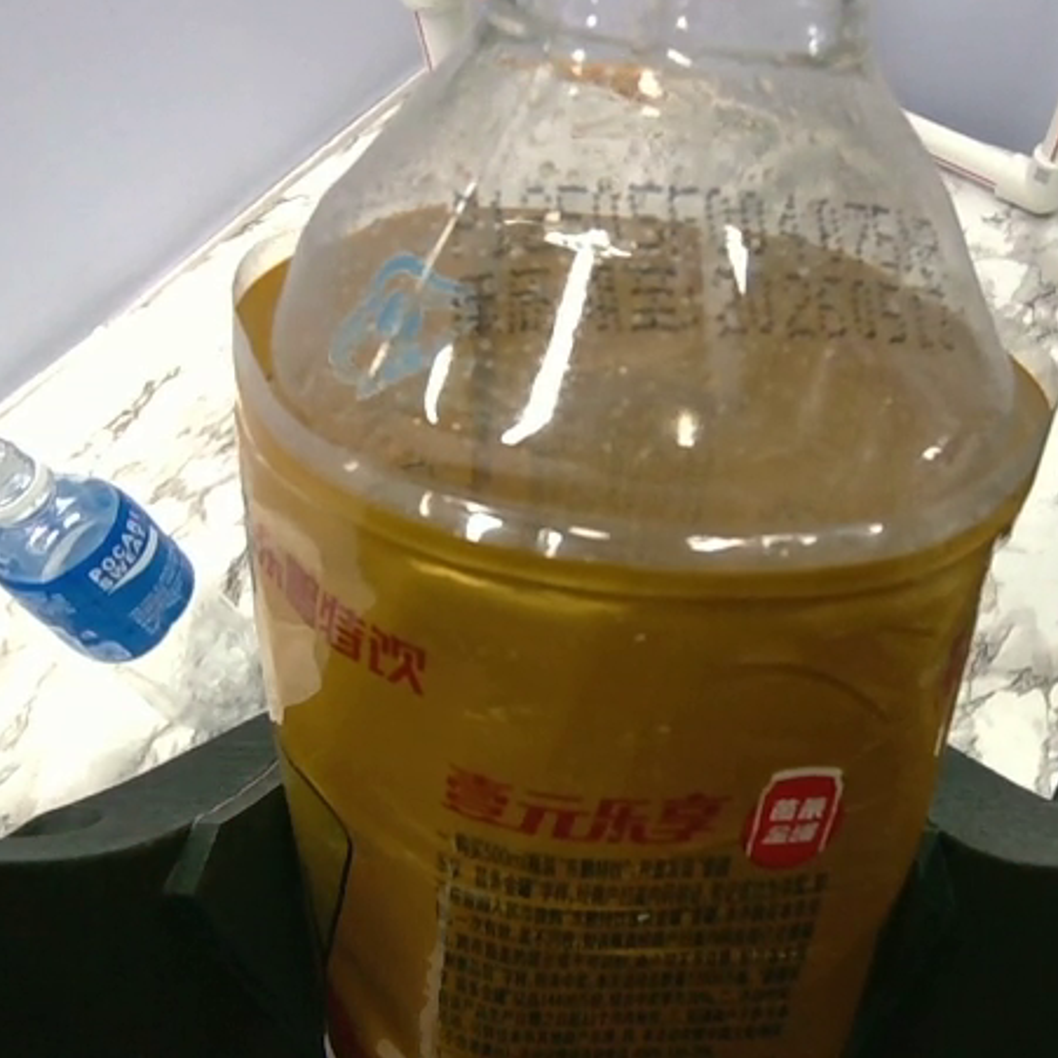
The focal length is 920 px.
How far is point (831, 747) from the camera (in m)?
0.069
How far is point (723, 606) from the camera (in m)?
0.062
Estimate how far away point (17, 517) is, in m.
0.363
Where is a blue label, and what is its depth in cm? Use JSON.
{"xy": [120, 599], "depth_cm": 39.8}
